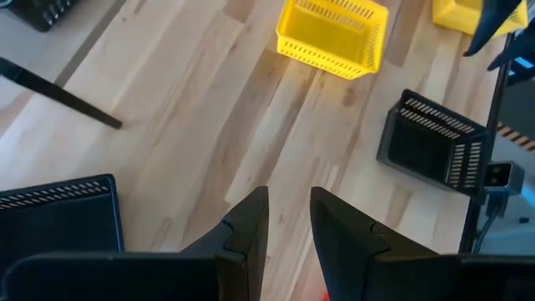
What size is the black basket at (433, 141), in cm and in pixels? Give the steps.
Real size ~ 15.7 cm
Opposite edges: (386, 122), (484, 164)
Apparent size = sqrt((484 - 386)**2 + (164 - 122)**2) = 107 px
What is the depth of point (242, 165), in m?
0.37
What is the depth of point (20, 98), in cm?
32.7
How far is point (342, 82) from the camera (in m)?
0.43
